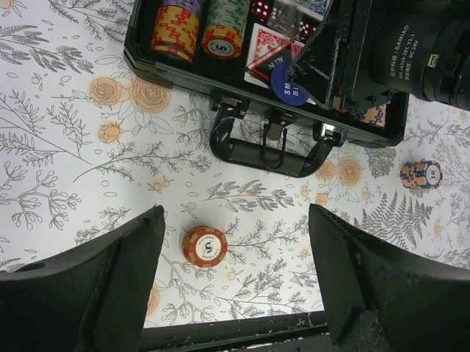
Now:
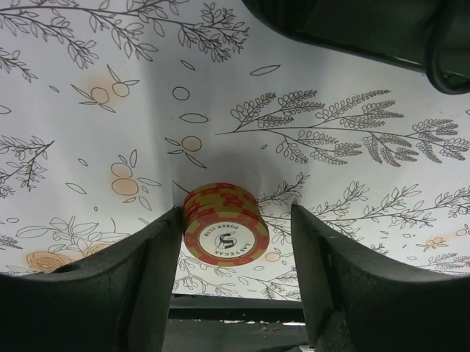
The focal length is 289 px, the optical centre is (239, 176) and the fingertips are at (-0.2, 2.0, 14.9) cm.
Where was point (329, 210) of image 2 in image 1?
[252, 237]
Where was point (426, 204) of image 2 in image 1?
[290, 229]
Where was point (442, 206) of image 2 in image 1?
[297, 230]
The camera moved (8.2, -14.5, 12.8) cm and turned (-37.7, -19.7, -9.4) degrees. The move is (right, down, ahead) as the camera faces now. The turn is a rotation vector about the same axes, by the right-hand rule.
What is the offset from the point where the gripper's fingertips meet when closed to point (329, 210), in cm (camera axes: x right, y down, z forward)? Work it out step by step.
Same point in image 1: (252, 237)
Lens distortion: small
With the camera's turn undone = (252, 237) rotated by (37.7, 19.7, 9.4) degrees = (373, 43)
Parallax in y = 43 - 210 = -167 px
Pixels from centre = 43 - 176 = -133 px
Depth = (focal length * move down - pixels from centre * move ahead) / parallax = (289 * (-14.5) - (-133) * 12.8) / (-167) = (-4190.5 - (-1702.4)) / (-167) = -2488.1 / (-167) = 14.9 cm
Right of the camera = (x - centre x) * depth / focal length = (329 - 239) * 14.9 / 289 = 4.6 cm
Down from the camera = (y - centre y) * depth / focal length = (210 - 176) * 14.9 / 289 = 1.8 cm
Offset = (right, down, depth) - fingertips = (4.6, 1.8, 14.9) - (-0.2, 2.0, 14.9) = (4.8, -0.2, 0.0) cm
Would the fingertips close on that exact spot? maybe
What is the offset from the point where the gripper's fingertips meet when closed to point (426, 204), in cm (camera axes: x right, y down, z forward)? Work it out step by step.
Same point in image 1: (290, 229)
Lens distortion: small
With the camera's turn undone = (290, 229) rotated by (37.7, 19.7, 9.4) degrees = (425, 39)
Parallax in y = 39 - 204 = -165 px
Pixels from centre = 39 - 176 = -137 px
Depth = (focal length * move down - pixels from centre * move ahead) / parallax = (289 * (-14.5) - (-137) * 12.8) / (-165) = (-4190.5 - (-1753.6)) / (-165) = -2436.9 / (-165) = 14.8 cm
Right of the camera = (x - centre x) * depth / focal length = (426 - 239) * 14.8 / 289 = 9.6 cm
Down from the camera = (y - centre y) * depth / focal length = (204 - 176) * 14.8 / 289 = 1.4 cm
Offset = (right, down, depth) - fingertips = (9.6, 1.4, 14.8) - (-0.2, 2.0, 14.9) = (9.8, -0.6, -0.1) cm
Would the fingertips close on that exact spot? no
